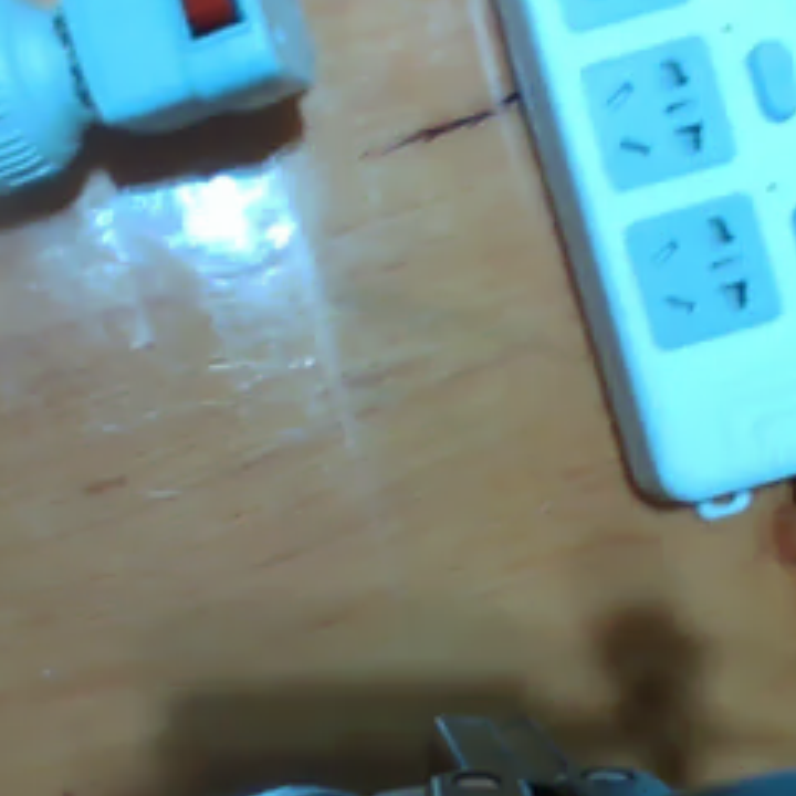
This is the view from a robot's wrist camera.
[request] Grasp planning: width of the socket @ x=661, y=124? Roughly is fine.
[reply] ~3 cm
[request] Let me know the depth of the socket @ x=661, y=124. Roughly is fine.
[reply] ~39 cm
